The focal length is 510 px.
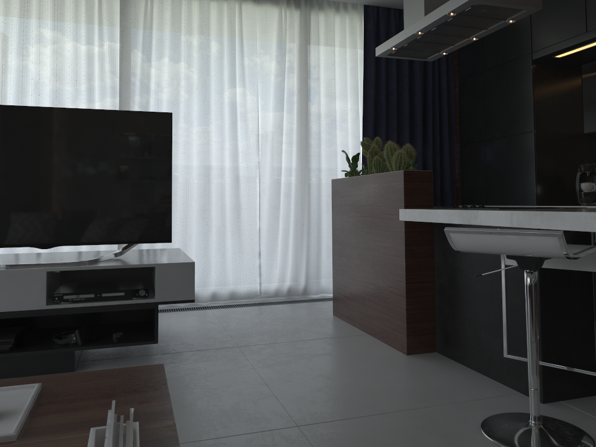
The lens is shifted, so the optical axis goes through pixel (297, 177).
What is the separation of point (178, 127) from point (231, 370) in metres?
2.21

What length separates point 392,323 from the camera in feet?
9.25

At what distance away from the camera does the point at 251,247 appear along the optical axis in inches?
167

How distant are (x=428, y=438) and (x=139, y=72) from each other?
11.0 ft

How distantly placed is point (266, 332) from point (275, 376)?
813 mm

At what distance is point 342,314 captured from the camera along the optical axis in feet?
11.4

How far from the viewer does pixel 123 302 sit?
2.47 meters

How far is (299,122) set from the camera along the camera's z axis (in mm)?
4436

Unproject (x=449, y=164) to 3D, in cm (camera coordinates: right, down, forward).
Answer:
(141, -12, 476)

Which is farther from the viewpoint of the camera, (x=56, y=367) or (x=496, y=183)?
(x=496, y=183)

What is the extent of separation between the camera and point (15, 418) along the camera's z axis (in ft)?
3.56

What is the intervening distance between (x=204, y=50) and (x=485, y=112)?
2427 millimetres

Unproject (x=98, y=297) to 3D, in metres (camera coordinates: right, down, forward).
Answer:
(-0.95, 0.57, 2.44)

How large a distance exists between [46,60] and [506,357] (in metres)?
3.66

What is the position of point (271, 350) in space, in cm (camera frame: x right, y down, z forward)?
(-14, 93, 279)

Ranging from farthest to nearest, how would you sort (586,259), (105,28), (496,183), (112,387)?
1. (496,183)
2. (105,28)
3. (586,259)
4. (112,387)

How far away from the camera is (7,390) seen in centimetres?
125

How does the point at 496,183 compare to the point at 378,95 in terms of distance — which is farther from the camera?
the point at 378,95

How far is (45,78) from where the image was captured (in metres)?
3.88

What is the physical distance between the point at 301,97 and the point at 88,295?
2.57 m

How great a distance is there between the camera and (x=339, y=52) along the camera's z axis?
4598mm

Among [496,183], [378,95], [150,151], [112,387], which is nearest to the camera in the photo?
[112,387]
